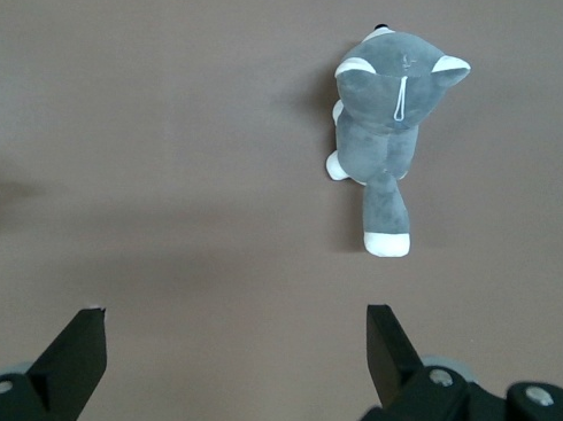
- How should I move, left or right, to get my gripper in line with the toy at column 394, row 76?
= right
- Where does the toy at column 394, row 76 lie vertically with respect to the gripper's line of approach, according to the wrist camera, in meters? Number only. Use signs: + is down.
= -0.103
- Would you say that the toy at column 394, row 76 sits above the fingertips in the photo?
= yes
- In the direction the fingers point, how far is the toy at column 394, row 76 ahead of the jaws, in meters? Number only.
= 0.307
